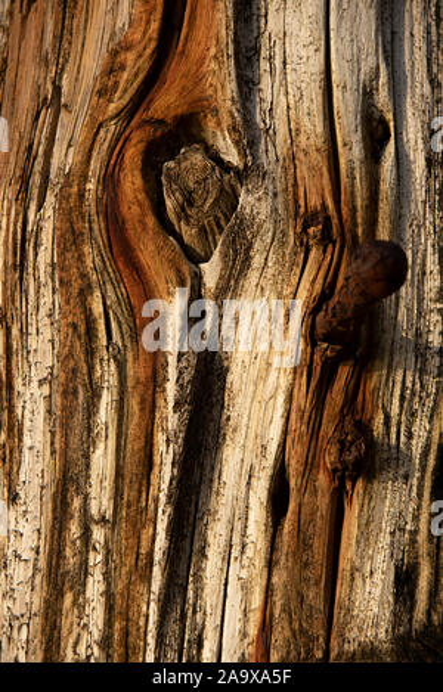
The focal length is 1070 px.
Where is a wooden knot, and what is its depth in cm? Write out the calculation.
Location: (198, 199)
Opposite edges: (192, 145), (205, 260)
Size in pixels = √((205 − 192)² + (260 − 145)²) = 116 px
Real size ≈ 6.3 cm
Depth = focal length × real size / size in pixels = 1070 × 6.3 / 116 = 58.1 cm
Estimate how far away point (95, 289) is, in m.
0.588
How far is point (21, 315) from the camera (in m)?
0.618
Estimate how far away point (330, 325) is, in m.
0.538
